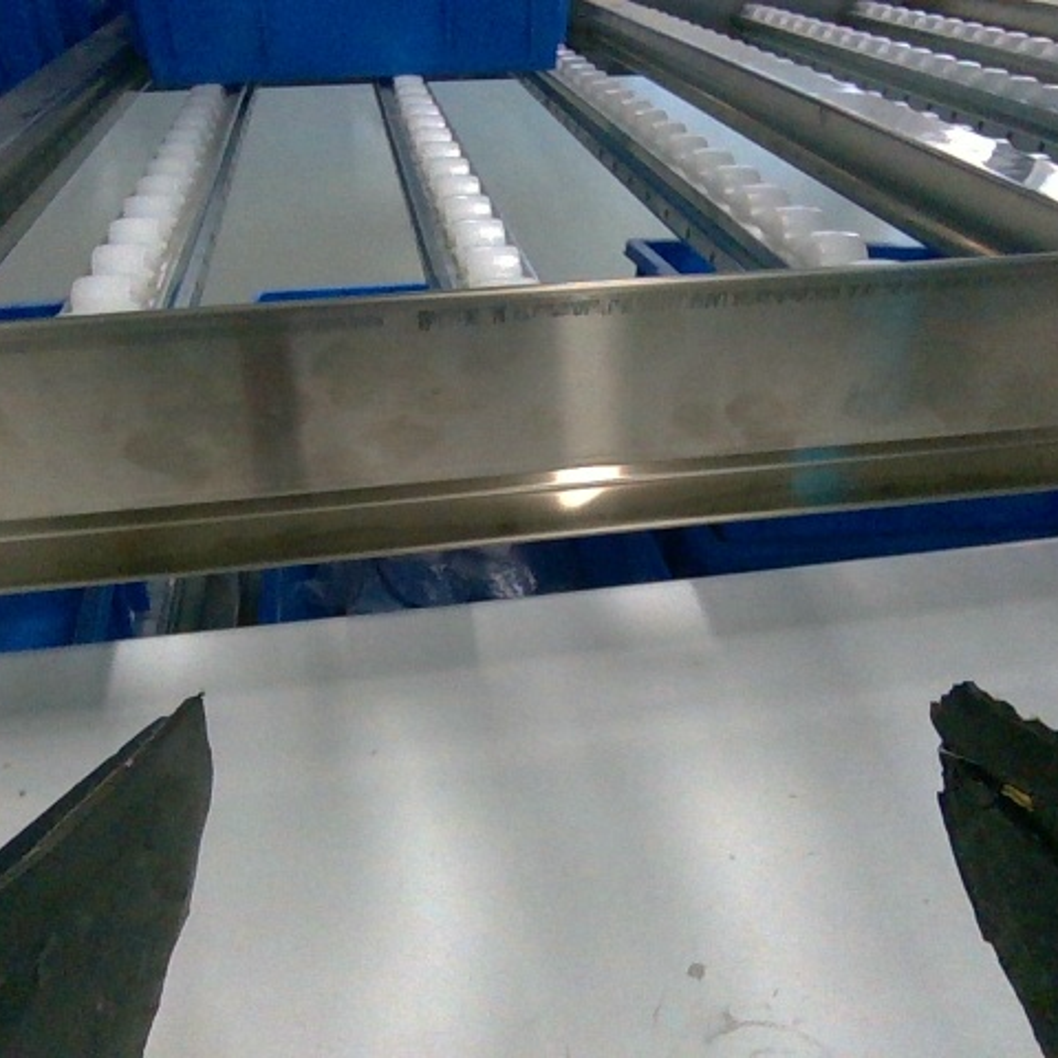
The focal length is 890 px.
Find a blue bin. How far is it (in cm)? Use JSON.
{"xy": [228, 42], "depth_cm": 66.6}
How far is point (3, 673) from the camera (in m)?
0.380
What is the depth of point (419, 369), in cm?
27.2
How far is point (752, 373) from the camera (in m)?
0.293
